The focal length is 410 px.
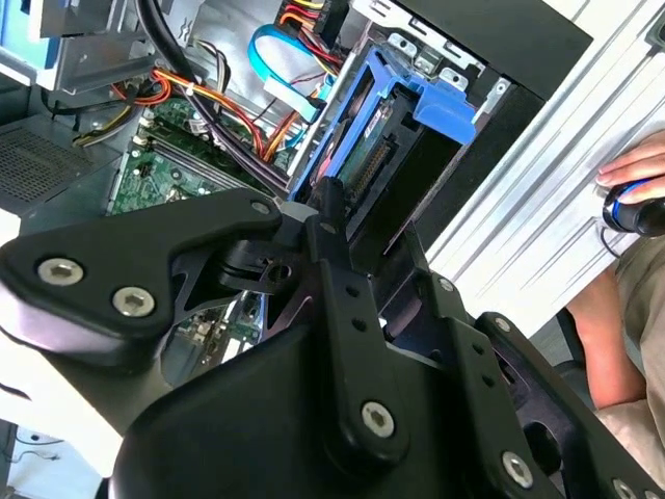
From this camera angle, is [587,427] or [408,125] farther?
[408,125]

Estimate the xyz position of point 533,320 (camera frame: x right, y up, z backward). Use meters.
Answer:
(0.251, -0.092, -0.508)

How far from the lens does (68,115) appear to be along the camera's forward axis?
0.406m

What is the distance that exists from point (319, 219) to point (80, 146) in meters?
0.380

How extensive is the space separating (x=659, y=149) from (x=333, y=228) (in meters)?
0.398

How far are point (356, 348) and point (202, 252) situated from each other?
0.137ft

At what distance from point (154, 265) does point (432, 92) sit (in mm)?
96

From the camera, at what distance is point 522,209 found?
0.440m

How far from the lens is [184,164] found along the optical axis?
40.1cm

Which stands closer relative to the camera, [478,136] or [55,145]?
[478,136]

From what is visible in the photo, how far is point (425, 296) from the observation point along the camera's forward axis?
0.119 metres

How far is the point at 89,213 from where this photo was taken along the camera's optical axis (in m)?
0.419

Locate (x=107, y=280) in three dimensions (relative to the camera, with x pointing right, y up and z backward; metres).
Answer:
(-0.038, -0.006, -0.069)

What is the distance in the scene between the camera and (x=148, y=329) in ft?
0.215

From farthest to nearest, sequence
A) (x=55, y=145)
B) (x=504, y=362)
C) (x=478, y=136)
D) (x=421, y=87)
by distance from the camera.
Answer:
(x=55, y=145), (x=478, y=136), (x=421, y=87), (x=504, y=362)

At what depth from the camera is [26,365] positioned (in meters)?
0.065

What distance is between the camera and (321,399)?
0.071m
